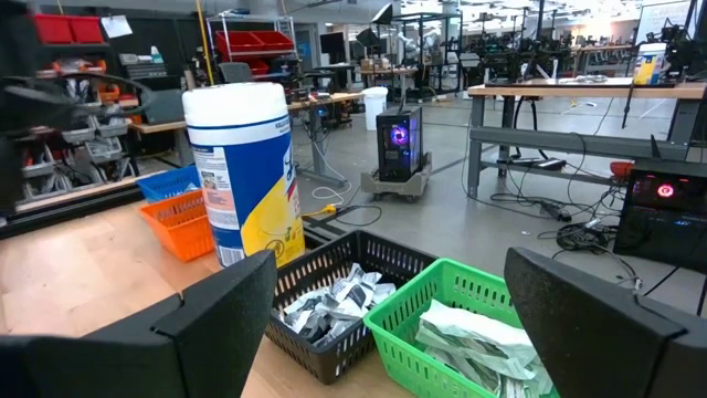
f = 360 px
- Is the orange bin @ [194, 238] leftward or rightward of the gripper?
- Left.
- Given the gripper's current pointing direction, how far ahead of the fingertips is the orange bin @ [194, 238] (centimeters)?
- 31.0 centimetres.
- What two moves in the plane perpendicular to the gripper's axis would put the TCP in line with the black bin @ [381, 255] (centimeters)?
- 1.6 centimetres right, then 13.4 centimetres down.
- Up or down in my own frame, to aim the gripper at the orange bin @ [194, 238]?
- Down.
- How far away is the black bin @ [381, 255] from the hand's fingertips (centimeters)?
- 27.7 centimetres.
